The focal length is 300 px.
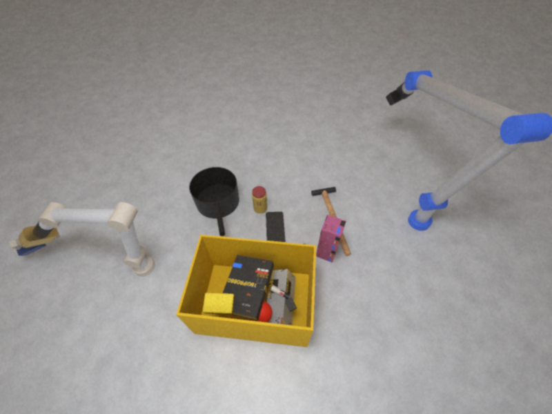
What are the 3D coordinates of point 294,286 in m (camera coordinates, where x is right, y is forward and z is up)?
(0.068, 1.060, -0.285)

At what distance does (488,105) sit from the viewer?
2.650ft

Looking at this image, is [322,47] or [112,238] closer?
[112,238]

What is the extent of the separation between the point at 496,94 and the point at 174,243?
2.012 metres

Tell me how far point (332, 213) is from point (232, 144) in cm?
65.5

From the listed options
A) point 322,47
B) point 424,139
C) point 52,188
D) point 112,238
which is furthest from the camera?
point 322,47

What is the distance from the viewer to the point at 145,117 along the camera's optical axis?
1.691 metres

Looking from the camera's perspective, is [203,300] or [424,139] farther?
[424,139]

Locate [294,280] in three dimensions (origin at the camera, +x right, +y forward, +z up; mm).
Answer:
(69, 1070, -265)

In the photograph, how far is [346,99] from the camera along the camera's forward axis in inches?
69.60

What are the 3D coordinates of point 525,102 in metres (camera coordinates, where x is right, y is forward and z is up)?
(1.458, 1.730, 0.611)

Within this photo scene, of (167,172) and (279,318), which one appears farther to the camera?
(167,172)

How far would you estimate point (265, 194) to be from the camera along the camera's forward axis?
1.206 metres

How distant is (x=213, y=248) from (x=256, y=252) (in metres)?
0.150

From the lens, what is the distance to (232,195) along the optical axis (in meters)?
1.214

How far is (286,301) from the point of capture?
3.134ft

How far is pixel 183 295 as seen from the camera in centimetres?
85.4

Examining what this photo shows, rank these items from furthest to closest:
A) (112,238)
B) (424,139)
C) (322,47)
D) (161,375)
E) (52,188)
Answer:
(322,47) → (424,139) → (52,188) → (112,238) → (161,375)

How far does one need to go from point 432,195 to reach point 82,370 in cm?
132.3

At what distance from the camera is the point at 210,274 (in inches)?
43.46

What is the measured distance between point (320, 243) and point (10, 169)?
1.557 meters

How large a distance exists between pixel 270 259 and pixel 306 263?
0.127 metres

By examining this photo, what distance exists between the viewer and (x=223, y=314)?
3.389 ft
